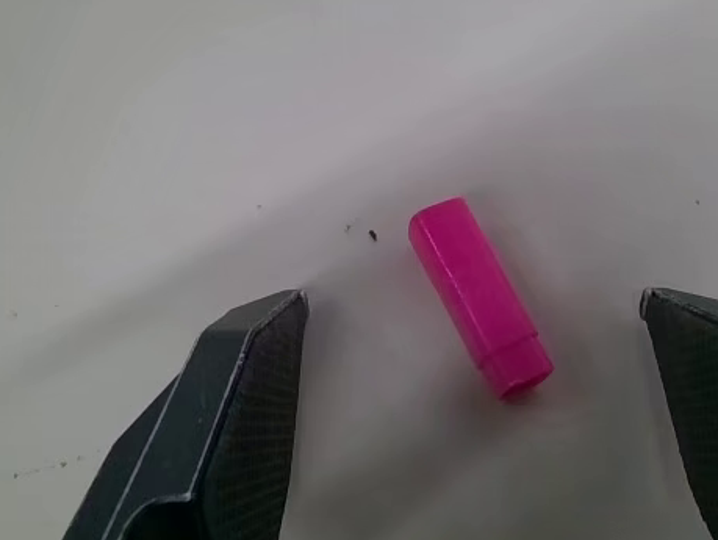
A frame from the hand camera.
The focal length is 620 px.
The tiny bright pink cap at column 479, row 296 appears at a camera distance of 3.7 inches.
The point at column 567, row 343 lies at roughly 4.1 inches from the camera.
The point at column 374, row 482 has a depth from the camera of 3.7 inches.
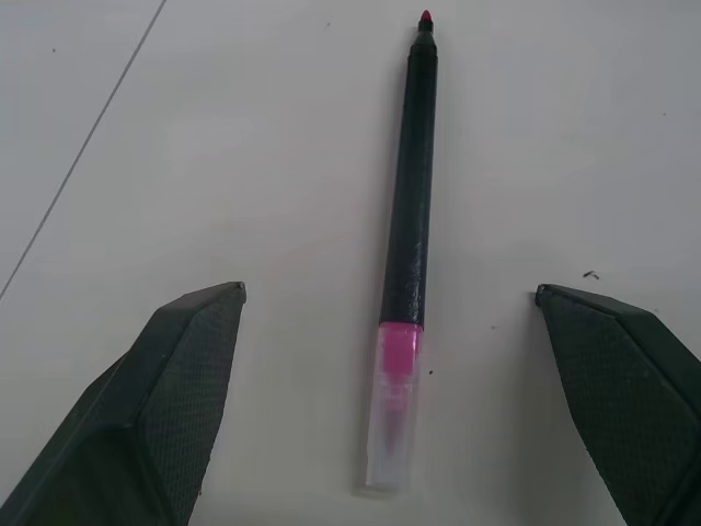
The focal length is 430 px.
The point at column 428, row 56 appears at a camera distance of 4.9 inches.
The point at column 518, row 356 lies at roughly 4.0 inches from the camera.
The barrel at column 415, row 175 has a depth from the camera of 4.4 inches.
